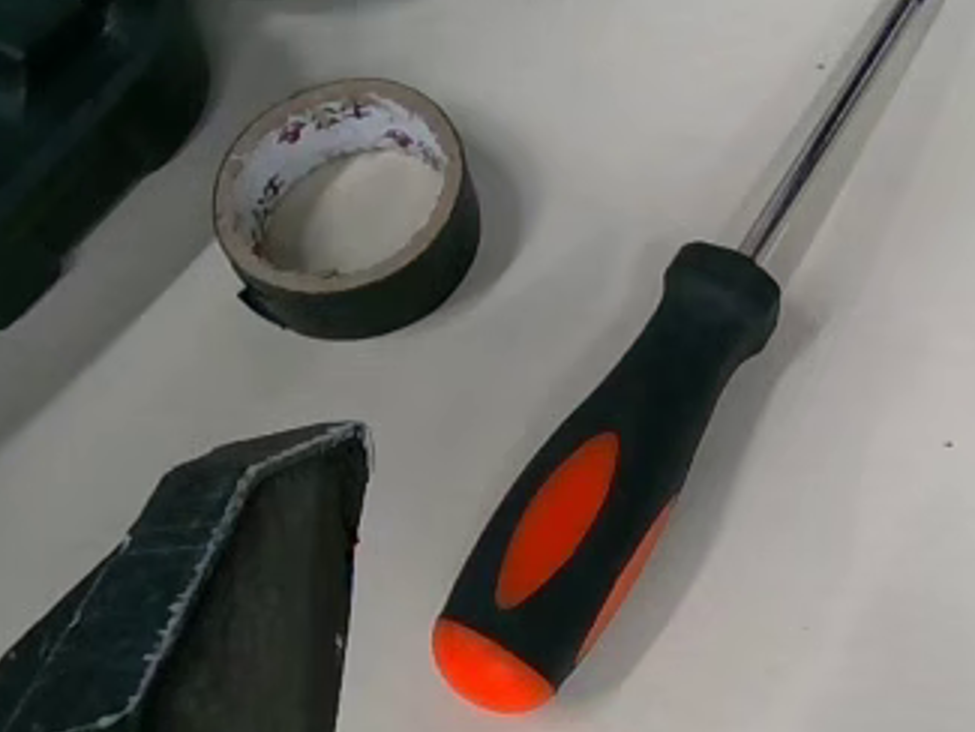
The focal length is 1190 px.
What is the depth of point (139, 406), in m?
0.228
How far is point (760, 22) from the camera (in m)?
0.260
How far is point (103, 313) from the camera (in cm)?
23.5
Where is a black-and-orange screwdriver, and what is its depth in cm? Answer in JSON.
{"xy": [559, 556], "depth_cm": 19.6}
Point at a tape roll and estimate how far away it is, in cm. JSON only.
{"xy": [346, 193], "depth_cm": 24.2}
